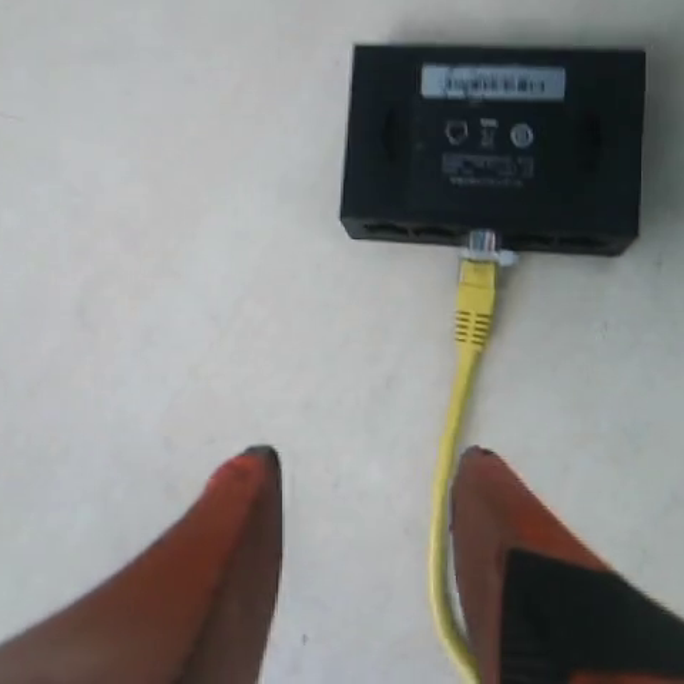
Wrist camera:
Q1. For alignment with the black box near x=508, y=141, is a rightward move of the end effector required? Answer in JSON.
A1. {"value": true}

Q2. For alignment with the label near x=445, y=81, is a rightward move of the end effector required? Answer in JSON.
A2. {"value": true}

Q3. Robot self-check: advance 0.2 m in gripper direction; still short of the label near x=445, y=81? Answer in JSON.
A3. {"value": false}

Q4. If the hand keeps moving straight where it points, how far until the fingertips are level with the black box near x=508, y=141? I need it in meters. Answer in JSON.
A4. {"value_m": 0.100}

